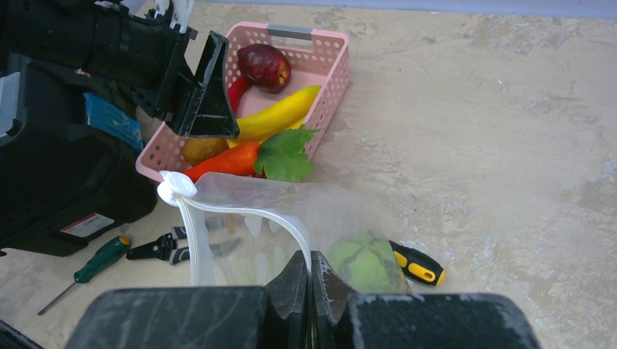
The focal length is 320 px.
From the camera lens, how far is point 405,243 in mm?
386

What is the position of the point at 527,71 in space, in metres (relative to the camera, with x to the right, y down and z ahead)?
(0.310, -0.156, 0.455)

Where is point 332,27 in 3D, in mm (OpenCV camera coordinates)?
(35, -282, 589)

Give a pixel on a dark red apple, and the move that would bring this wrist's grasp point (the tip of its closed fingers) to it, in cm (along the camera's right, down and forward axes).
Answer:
(264, 65), offset (-7.5, -21.1, 34.4)

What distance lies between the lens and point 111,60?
0.840 feet

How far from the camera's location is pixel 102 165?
1.272ft

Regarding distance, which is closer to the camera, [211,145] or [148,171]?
[148,171]

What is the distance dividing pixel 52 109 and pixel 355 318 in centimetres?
45.9

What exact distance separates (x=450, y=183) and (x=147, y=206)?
0.439 m

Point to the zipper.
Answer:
[243,211]

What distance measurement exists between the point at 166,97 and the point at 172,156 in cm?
20.4

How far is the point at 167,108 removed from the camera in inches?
11.77

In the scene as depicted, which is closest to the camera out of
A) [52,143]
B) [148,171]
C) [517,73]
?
[52,143]

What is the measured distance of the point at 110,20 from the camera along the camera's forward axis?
247 mm

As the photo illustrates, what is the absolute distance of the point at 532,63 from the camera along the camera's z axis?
459 mm

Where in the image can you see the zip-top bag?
[335,211]

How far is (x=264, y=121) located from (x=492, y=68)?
35.0 cm

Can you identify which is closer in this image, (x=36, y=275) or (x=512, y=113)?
(x=512, y=113)

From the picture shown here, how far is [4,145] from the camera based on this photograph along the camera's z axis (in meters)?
0.312

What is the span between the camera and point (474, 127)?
43.4 centimetres
